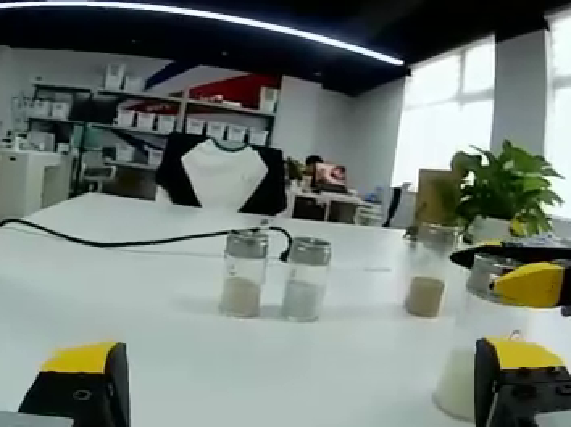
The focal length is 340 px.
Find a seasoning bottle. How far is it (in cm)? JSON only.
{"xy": [245, 244], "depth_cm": 34.0}
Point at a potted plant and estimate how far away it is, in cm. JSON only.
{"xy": [507, 192], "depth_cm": 82.1}
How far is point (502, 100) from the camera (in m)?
2.628
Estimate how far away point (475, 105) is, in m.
3.018
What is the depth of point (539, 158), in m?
0.803
